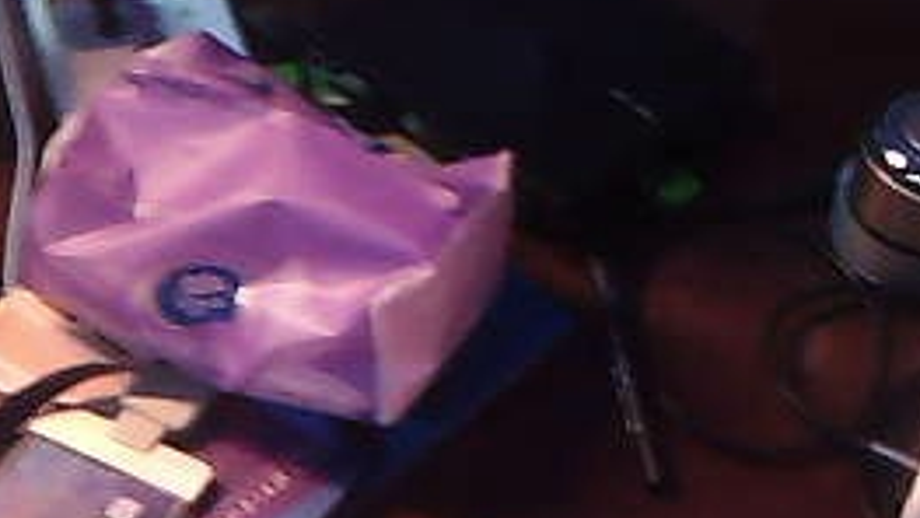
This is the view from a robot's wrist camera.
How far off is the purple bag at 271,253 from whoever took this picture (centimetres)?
~51.7 cm

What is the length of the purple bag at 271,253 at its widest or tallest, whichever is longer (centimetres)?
~14.9 cm

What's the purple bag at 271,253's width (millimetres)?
~98 mm

